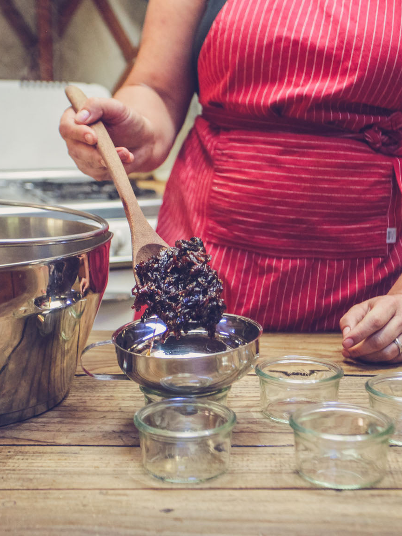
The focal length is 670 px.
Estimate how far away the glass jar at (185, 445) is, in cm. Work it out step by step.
Edges: (134, 420), (236, 420)
Physical span: about 7.5 cm
Apparent span = 236 - 134 = 102 px
Depth = focal length * physical span / apparent span = 670 * 7.5 / 102 = 49.3 cm
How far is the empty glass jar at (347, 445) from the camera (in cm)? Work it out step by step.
Edges: (290, 426), (394, 426)
Physical span: about 7.4 cm
Apparent span = 394 - 290 = 104 px
Depth = focal length * physical span / apparent span = 670 * 7.4 / 104 = 47.7 cm
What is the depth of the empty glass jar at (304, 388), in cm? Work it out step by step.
Edges: (255, 371), (343, 371)
Physical span: about 7.7 cm
Apparent span = 343 - 255 = 88 px
Depth = focal length * physical span / apparent span = 670 * 7.7 / 88 = 58.6 cm
